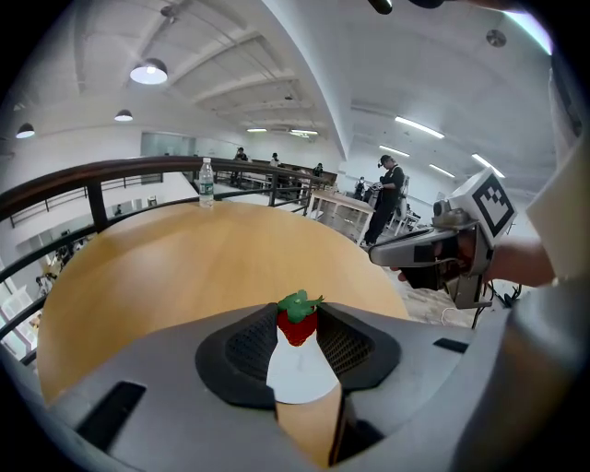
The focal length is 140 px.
Query: What depth does the camera see pixel (338, 115) at?
Result: 229.4 centimeters
Query: how far away is pixel (338, 115) from pixel (252, 123)
Result: 503.9 centimeters
Query: What depth would a depth sensor at the camera report for pixel (176, 267)?
Result: 25.0 centimeters
Query: How far does the camera sit from pixel (420, 231)?
Result: 15.5 centimeters
Query: closer one? pixel (195, 220) / pixel (252, 123)
Result: pixel (195, 220)
